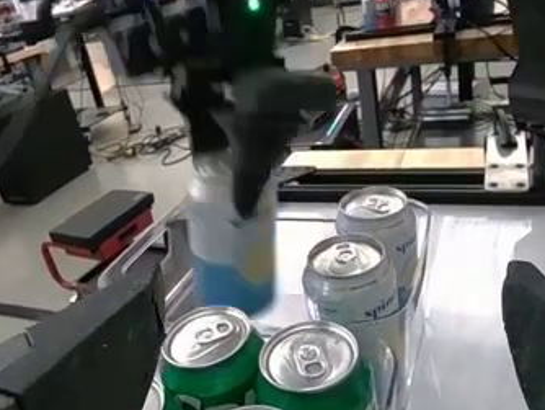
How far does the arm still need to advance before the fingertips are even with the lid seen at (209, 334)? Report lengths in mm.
169

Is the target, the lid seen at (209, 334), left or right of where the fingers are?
left

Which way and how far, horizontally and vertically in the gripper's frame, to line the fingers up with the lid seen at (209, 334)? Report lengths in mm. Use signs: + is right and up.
(-57, -125)

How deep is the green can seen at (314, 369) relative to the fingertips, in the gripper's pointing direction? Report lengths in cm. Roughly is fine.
13

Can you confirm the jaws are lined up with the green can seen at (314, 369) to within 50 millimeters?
No

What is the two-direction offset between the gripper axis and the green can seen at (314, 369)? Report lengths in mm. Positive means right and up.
(3, -121)

